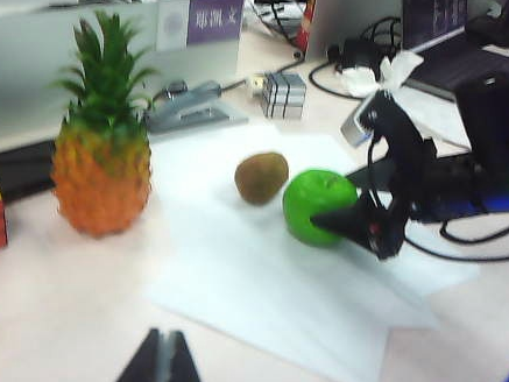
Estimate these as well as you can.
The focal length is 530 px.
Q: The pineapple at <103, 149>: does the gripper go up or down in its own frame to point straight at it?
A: down
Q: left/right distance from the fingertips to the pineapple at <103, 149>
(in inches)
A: left by 4.0 in
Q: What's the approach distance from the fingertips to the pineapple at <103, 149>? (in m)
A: 0.358 m
